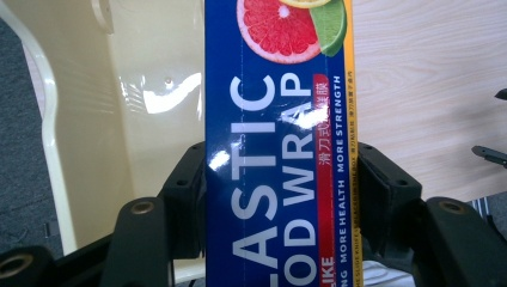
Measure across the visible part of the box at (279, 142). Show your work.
True span ≈ 5.0 cm
Opposite edges: (207, 143), (357, 142)
Apparent span = √((357 − 207)² + (143 − 142)²) = 150 px
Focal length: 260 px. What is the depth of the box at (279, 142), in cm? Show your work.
Distance from the camera = focal length × true span / apparent span = 260 × 5.0 / 150 = 8.7 cm
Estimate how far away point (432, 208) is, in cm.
6.6
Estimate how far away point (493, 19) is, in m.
0.46
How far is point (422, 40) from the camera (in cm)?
43.4
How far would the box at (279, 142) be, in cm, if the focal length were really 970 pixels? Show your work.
Distance from the camera = focal length × true span / apparent span = 970 × 5.0 / 150 = 32.3 cm
